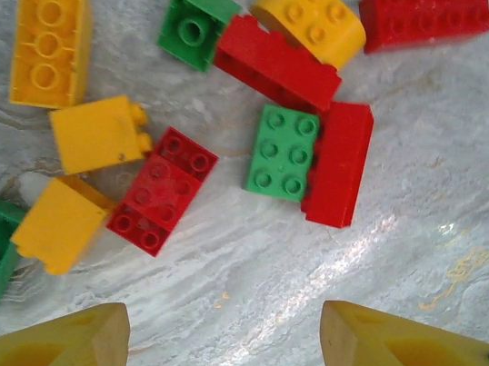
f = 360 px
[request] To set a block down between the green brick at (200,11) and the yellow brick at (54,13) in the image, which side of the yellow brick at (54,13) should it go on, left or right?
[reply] right
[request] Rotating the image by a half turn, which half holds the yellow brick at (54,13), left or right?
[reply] right
